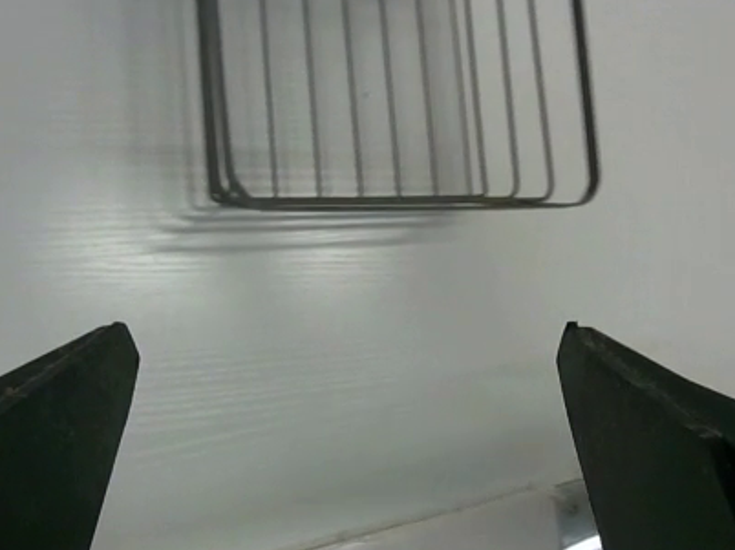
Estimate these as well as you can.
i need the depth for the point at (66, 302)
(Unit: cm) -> It's 40.1 cm away.
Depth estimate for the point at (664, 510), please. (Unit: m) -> 0.096 m from the camera.
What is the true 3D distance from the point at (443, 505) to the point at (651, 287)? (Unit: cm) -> Estimated: 28.1 cm.
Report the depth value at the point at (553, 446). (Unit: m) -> About 0.568 m from the camera.
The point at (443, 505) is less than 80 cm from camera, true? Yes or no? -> yes
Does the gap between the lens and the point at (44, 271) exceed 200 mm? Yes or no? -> yes
